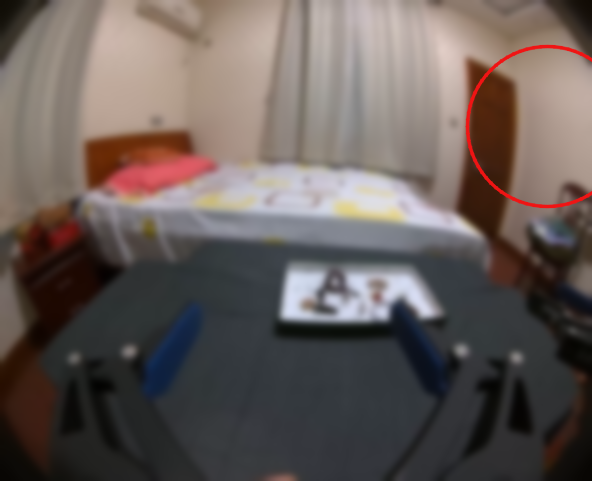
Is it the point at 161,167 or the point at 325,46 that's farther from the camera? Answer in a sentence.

Comparing how far the point at 161,167 and the point at 325,46 are from the camera, the farther is the point at 325,46.

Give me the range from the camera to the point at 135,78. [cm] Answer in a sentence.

The camera sees the point at 135,78 at a depth of 111.5 cm.

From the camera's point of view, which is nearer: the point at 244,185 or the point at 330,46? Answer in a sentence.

Of the point at 244,185 and the point at 330,46, the lower depth value goes to the point at 244,185.

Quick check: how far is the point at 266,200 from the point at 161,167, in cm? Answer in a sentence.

A straight line from the point at 266,200 to the point at 161,167 would be 82.2 cm long.

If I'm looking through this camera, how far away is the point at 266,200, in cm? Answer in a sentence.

Relative to the camera, the point at 266,200 sits at a depth of 91.4 cm.

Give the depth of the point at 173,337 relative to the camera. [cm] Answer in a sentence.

The z-distance from the camera to the point at 173,337 is 8.0 cm.

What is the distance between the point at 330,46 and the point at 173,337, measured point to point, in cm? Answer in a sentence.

The actual distance between the point at 330,46 and the point at 173,337 is close to 228.2 cm.

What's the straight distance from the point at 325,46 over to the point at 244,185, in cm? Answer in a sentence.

The real-world distance between the point at 325,46 and the point at 244,185 is approximately 155.7 cm.

